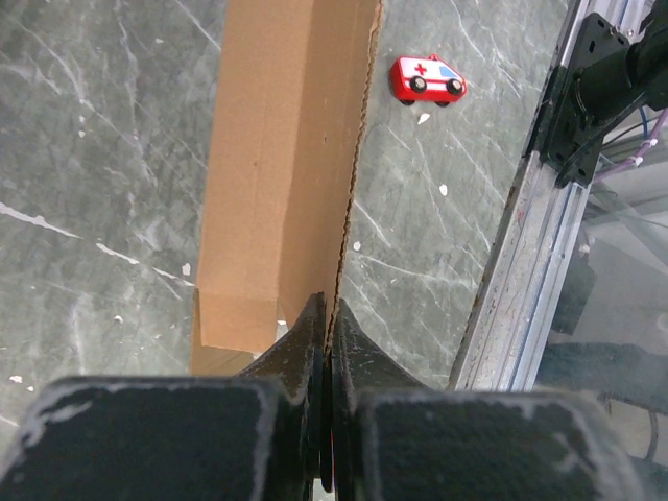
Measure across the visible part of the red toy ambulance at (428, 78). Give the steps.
Actual size ~ 3.9 cm
Edges: (428, 57), (428, 100)
Apparent size = 100 - 57 = 43 px
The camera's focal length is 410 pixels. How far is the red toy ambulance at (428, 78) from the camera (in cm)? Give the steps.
Depth = focal length * actual size / apparent size = 410 * 3.9 / 43 = 37.2 cm
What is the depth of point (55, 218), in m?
0.28
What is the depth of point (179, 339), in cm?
30.5
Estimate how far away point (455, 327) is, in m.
0.39
